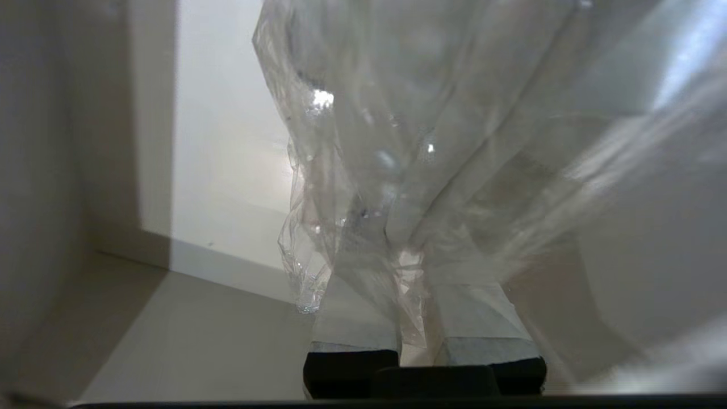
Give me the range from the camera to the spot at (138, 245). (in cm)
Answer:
I'd say 42.2 cm.
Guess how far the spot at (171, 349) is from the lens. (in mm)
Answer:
382 mm or so.
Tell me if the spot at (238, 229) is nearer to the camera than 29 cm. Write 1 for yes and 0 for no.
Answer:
0
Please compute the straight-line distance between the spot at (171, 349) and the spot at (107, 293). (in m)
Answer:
Around 0.096 m.
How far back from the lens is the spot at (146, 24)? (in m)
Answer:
Roughly 0.269 m.
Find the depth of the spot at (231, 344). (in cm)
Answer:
That's 40.8 cm.
